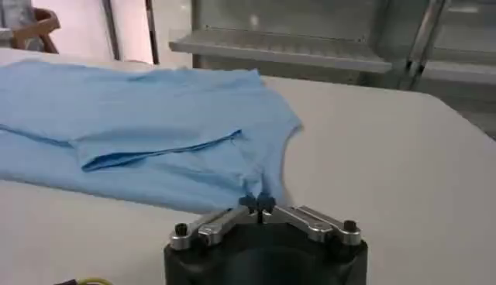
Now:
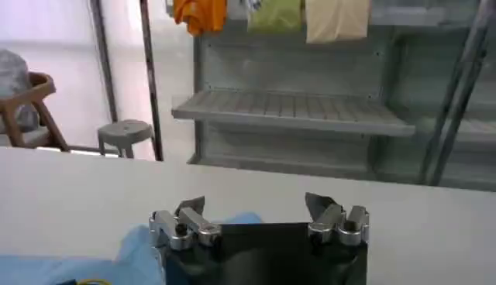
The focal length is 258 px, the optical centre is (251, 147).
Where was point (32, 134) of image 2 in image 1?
hidden
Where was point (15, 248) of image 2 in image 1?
[55, 97]
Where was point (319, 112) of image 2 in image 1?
[306, 50]
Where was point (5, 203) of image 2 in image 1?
[40, 78]
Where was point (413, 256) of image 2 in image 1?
[329, 115]
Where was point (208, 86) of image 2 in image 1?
[206, 26]
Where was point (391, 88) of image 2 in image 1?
[380, 32]
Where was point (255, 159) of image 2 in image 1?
hidden
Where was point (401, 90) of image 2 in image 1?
[388, 33]
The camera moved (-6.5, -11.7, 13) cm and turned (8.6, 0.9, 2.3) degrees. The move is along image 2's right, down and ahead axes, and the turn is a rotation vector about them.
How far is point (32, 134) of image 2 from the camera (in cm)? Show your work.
Same point in image 1: hidden, so can't triangulate
Depth ≈ 132.5 cm
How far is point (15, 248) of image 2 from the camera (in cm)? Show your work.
Same point in image 1: (55, 97)
Lens distortion: small
With the camera's turn undone = (55, 97) rotated by (-8.6, -0.9, -2.3) degrees = (51, 144)
Shift in y = 144 − 248 = -104 px
Pixels from centre = 144 − 147 = -3 px
Depth = (focal length × move down − pixels from centre × move ahead) ÷ shift = (258 × (-11.7) − (-3) × 13) ÷ (-104) = (-3018.6 − (-39)) ÷ (-104) = -2979.6 ÷ (-104) = 28.6 cm
